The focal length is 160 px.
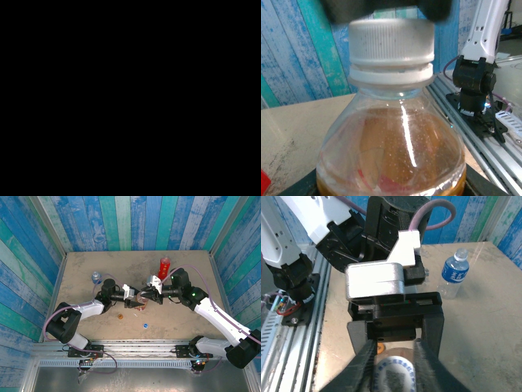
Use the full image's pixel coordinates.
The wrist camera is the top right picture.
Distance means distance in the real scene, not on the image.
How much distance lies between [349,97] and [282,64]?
301 millimetres

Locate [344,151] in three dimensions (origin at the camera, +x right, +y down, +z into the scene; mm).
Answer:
(-18, 21, 61)

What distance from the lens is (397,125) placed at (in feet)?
0.202

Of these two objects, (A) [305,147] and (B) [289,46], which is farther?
(B) [289,46]

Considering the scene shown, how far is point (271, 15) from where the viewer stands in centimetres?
54.3

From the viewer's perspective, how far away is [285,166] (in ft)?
1.198

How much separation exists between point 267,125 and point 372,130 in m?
0.626

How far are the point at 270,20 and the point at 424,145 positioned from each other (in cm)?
71.7

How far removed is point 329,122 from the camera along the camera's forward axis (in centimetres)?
49.6

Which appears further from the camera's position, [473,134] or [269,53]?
[269,53]

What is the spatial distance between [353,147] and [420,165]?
0.026 m

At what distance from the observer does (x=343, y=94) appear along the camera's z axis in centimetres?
71.4

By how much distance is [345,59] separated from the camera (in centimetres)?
63.8

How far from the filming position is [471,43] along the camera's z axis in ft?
1.132

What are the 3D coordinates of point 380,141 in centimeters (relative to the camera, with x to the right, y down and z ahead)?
(-0.4, 1.6, 6.0)

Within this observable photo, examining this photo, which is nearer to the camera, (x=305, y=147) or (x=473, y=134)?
(x=473, y=134)

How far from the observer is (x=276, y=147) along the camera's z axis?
1.390ft
